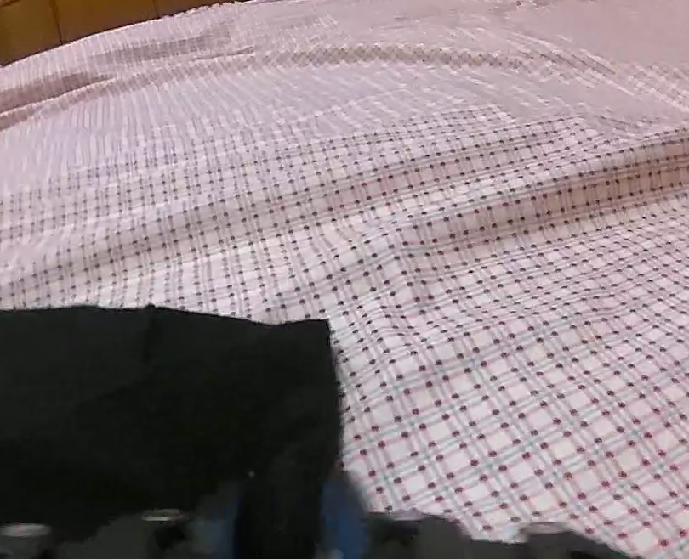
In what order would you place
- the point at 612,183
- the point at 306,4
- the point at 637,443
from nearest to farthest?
the point at 637,443
the point at 612,183
the point at 306,4

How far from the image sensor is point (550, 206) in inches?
10.20

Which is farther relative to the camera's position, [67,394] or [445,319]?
[445,319]

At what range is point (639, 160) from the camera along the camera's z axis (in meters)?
0.278

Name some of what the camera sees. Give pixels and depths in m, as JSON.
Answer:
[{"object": "garment", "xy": [68, 409], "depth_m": 0.174}, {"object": "bedspread", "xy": [526, 197], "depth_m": 0.256}]

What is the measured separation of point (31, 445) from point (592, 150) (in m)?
0.271

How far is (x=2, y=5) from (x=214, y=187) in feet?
9.152

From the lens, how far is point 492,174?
0.972 feet

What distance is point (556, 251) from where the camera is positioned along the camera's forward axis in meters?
0.245

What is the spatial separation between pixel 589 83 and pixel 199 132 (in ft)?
0.954

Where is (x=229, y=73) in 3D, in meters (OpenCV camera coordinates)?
(-0.118, -0.221, 0.642)

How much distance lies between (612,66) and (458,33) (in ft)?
0.771

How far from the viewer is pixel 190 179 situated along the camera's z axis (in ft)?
1.155

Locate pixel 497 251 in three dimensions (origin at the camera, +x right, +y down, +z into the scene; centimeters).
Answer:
(6.1, -1.2, 24.8)

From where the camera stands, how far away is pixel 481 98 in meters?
0.404

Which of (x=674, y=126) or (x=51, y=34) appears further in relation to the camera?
(x=51, y=34)

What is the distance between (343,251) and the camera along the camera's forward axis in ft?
0.834

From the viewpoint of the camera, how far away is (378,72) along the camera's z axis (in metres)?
0.549
